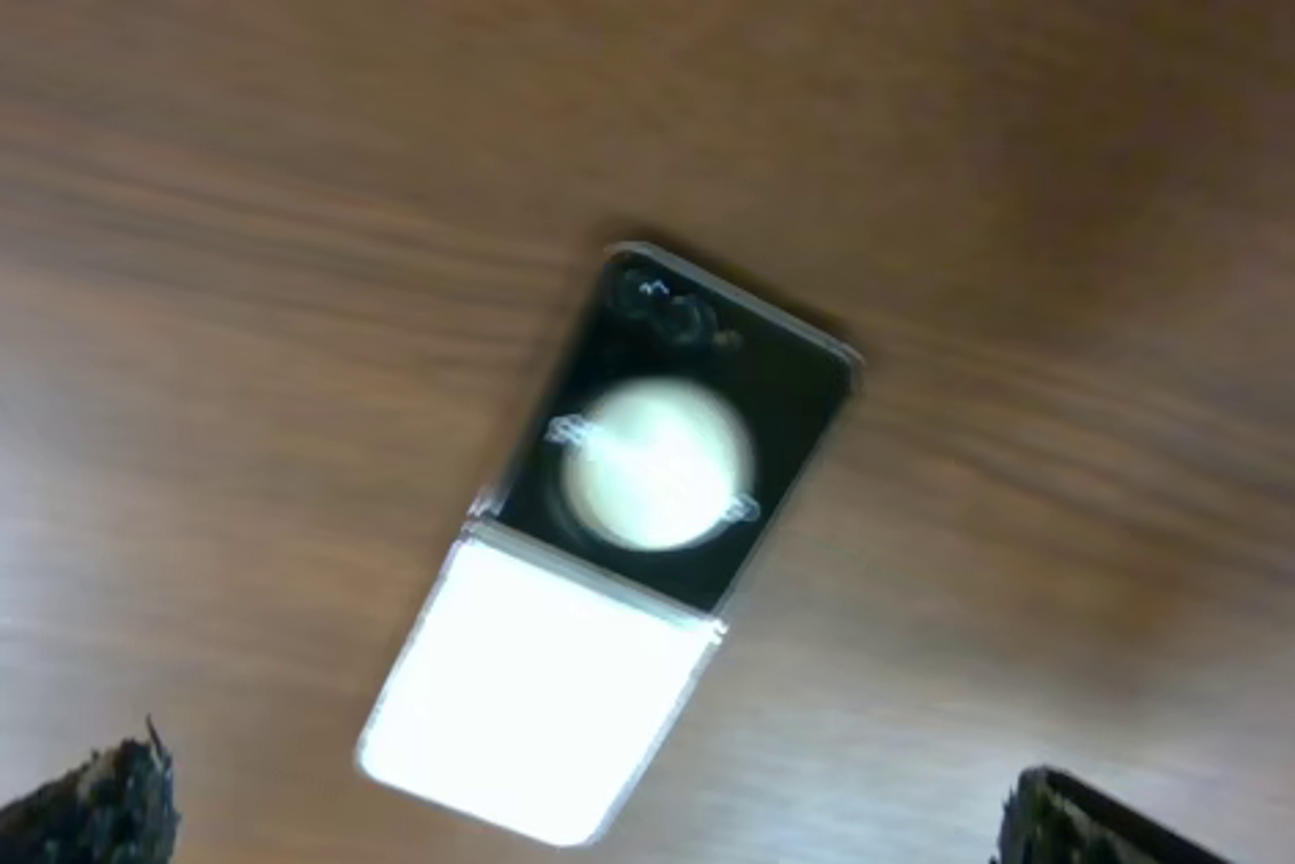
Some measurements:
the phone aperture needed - 7.7 cm.
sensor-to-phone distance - 24.6 cm.
